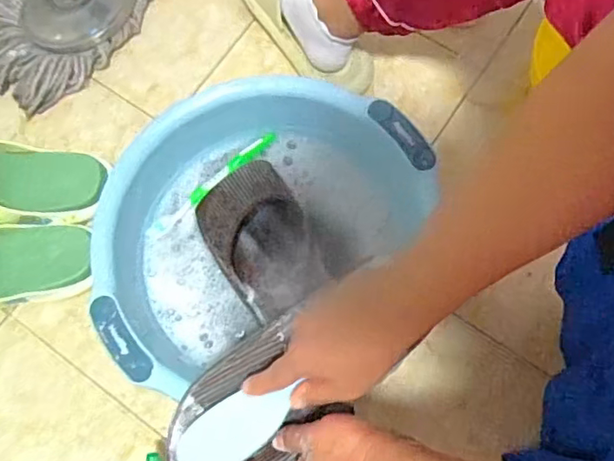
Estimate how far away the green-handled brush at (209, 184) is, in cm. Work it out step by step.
Edges: (152, 234), (274, 134)
Physical size across the view: about 18.8 cm
Apparent size = sqrt((274 - 152)^2 + (234 - 134)^2) = 158 px
Focal length: about 580 px
Distance from the camera = focal length * physical size / apparent size = 580 * 18.8 / 158 = 69.0 cm
